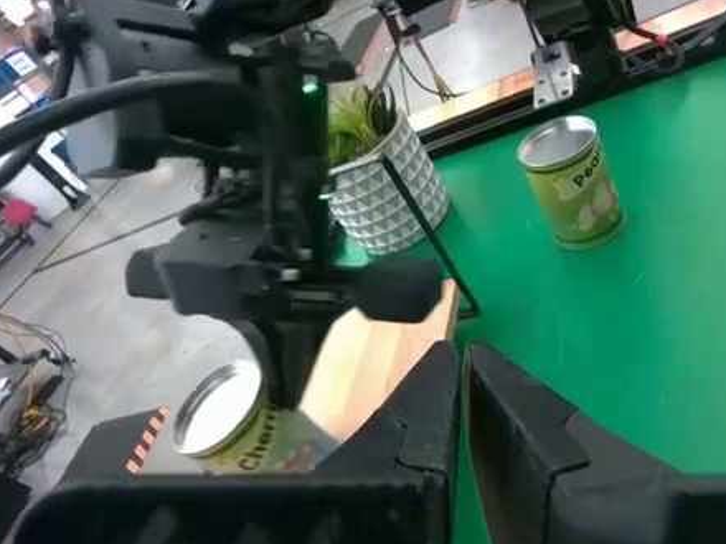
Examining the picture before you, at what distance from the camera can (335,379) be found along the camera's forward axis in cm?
46.4

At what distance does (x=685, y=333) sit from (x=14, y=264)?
604.8 centimetres

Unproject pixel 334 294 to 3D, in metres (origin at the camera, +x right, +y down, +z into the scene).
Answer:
(-0.014, 0.012, 0.284)

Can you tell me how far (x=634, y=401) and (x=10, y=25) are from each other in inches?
256.06

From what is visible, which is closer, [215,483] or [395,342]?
[215,483]

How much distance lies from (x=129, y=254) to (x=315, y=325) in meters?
4.180

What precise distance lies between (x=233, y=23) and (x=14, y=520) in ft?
9.330

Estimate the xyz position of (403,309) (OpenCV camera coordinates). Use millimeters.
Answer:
(22, 19, 278)

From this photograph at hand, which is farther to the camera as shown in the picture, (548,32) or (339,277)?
(548,32)

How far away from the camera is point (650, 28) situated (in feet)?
2.236

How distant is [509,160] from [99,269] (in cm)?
423.3

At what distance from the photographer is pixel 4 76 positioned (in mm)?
5273

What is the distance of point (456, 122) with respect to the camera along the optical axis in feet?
2.565

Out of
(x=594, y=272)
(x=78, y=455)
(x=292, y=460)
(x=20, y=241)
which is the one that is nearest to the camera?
(x=292, y=460)

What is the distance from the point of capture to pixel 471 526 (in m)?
0.354

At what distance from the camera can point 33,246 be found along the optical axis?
5456mm

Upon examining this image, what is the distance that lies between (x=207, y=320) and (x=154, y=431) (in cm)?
63.0

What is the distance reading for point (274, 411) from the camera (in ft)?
1.111

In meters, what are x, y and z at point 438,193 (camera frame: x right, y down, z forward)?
(0.091, -0.094, 0.637)

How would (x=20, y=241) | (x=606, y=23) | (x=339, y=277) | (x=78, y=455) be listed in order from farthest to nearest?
(x=20, y=241), (x=78, y=455), (x=606, y=23), (x=339, y=277)

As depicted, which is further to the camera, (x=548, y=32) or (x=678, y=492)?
(x=548, y=32)

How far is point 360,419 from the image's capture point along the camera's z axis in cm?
41.8

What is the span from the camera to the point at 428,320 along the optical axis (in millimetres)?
454
